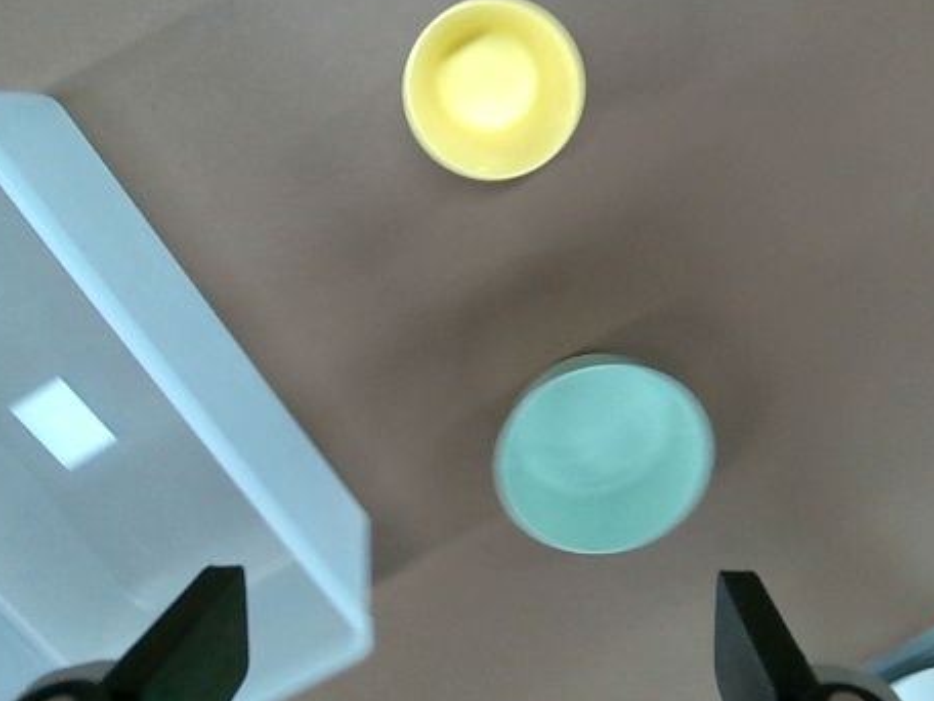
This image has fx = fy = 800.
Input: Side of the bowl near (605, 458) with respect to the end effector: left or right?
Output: right
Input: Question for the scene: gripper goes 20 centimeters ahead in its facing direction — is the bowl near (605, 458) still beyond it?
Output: yes
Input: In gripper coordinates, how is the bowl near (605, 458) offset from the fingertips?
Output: right by 5.5 centimeters; down by 7.9 centimeters; forward by 33.7 centimeters
